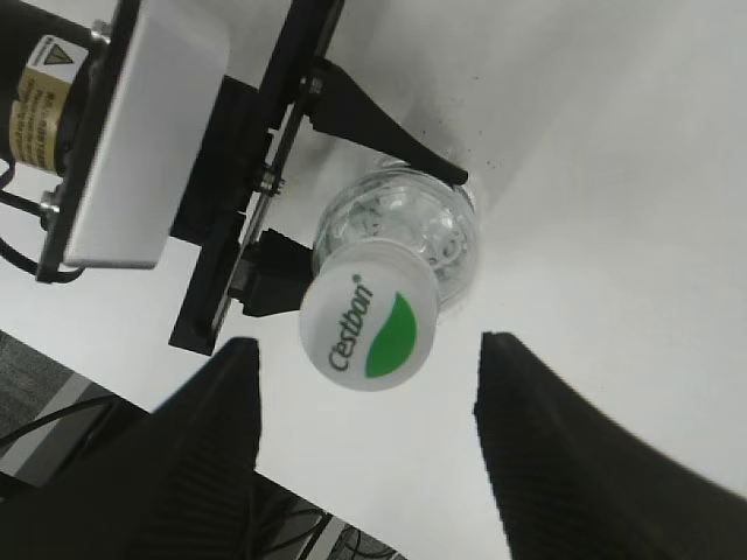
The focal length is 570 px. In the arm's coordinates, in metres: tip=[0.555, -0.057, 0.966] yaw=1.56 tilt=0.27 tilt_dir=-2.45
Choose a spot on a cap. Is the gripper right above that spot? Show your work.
Cap: at (370, 330)
Where the gripper would land: (377, 361)
Gap right in the picture: about -0.001 m
Gap up in the picture: about 0.007 m
Picture right, in the arm's axes = (cos(yaw), sin(yaw)) = (cos(1.56), sin(1.56)) = (0.011, 1.000)
Picture up, in the arm's axes = (-sin(yaw), cos(yaw)) = (-1.000, 0.011)
Move = gap right * picture right + gap up * picture up = -0.001 * (0.011, 1.000) + 0.007 * (-1.000, 0.011) = (-0.007, -0.001) m
Target = tip + move = (0.555, -0.057) + (-0.007, -0.001) = (0.548, -0.058) m
Distance to move = sqrt((-0.007)^2 + (-0.001)^2) = 0.007 m
Lined up (within 0.02 m)? 0.007 < 0.02, so yes
